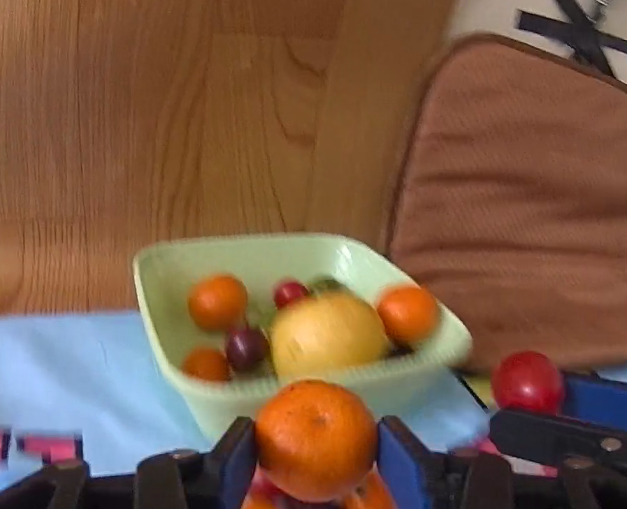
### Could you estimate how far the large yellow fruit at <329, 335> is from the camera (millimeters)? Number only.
264

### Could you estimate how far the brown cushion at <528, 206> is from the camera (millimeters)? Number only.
469

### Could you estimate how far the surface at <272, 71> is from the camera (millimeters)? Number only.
361

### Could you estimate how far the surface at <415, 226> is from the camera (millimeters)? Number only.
444

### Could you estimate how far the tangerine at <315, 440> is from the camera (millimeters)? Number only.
136

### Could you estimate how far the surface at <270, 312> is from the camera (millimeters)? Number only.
383

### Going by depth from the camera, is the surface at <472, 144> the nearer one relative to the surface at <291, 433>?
No.

